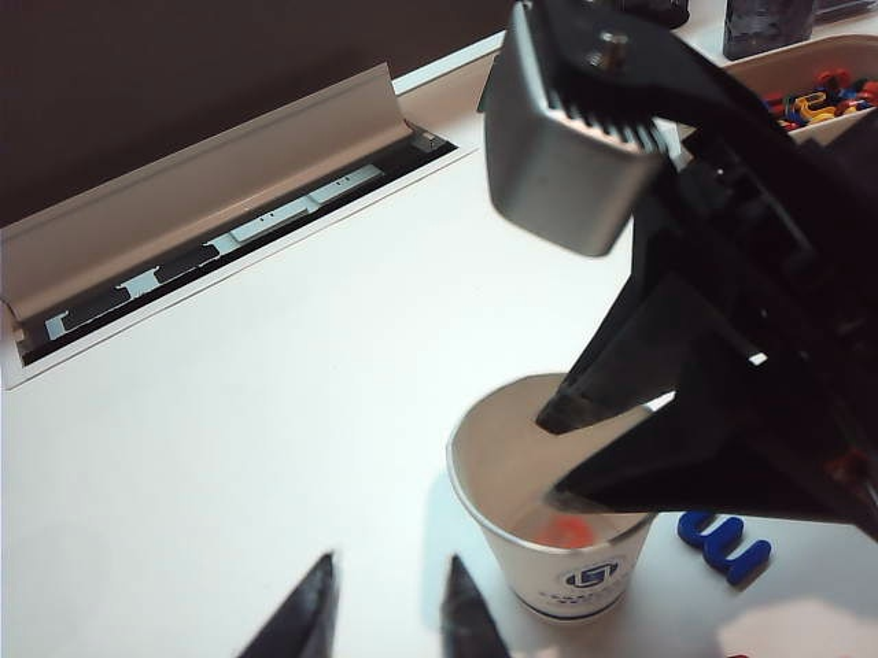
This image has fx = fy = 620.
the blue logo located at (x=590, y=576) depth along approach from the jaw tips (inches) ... 3
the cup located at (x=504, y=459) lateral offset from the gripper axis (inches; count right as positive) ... 1
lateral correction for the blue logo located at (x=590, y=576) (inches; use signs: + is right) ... 2
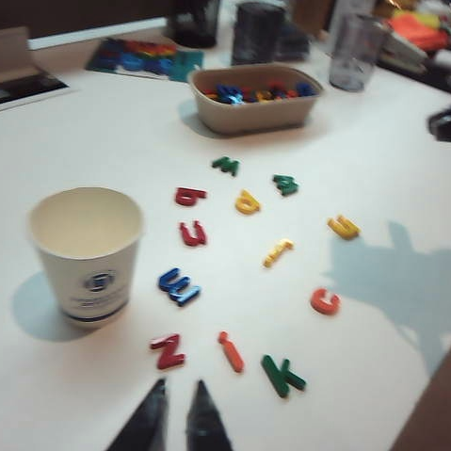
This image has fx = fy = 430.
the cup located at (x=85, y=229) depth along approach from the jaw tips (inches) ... 8
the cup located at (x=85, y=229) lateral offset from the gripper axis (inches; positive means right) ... -4
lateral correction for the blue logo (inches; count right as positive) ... -3
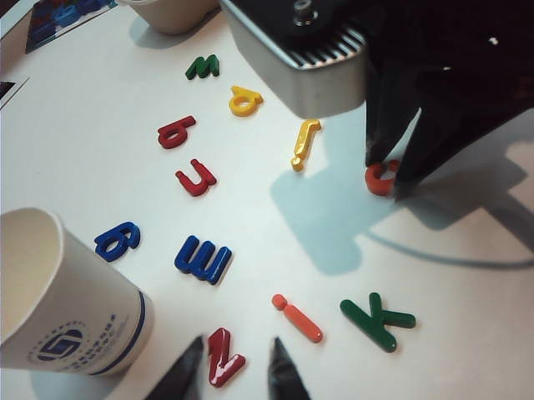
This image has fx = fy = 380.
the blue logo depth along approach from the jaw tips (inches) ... 2
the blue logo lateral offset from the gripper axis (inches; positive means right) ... -3
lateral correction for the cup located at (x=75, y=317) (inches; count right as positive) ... -3
